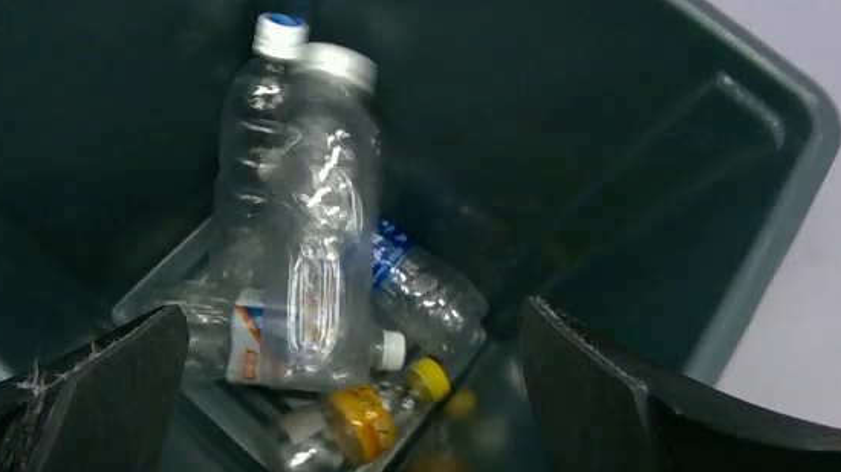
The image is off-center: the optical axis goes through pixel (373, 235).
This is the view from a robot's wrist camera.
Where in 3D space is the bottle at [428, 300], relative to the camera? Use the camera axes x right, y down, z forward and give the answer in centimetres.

(4.4, 5.2, 48.0)

